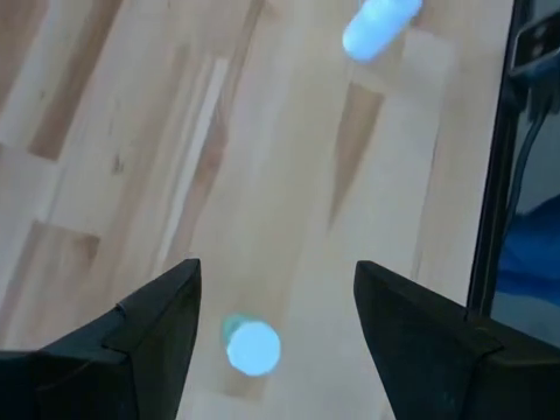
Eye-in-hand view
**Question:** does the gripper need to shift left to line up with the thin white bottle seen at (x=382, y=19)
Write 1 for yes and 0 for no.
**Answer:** 0

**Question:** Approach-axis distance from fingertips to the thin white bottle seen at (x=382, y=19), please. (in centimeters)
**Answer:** 18.9 cm

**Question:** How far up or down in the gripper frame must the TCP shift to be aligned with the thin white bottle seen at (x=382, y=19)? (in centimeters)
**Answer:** 9.2 cm up

